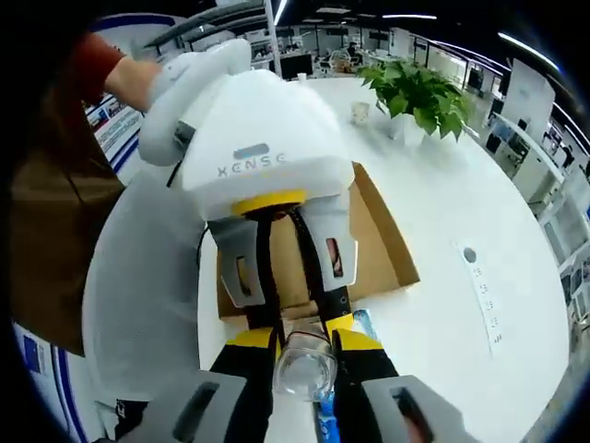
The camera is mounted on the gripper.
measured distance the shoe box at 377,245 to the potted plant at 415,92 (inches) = 18.3
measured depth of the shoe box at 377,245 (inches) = 13.6
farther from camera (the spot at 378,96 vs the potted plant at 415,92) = spot at 378,96
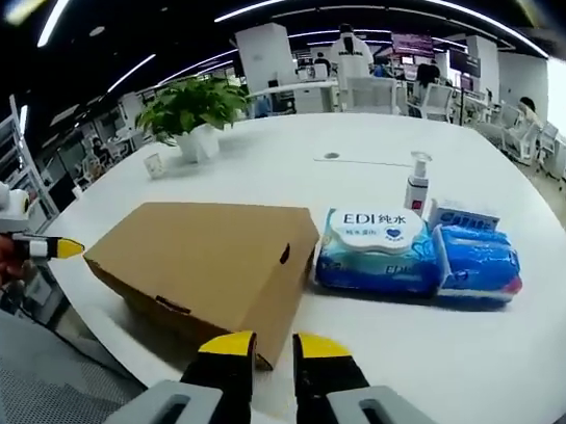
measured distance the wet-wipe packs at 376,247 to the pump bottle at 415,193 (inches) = 4.7
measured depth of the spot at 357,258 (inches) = 8.4
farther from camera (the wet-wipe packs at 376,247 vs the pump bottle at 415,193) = pump bottle
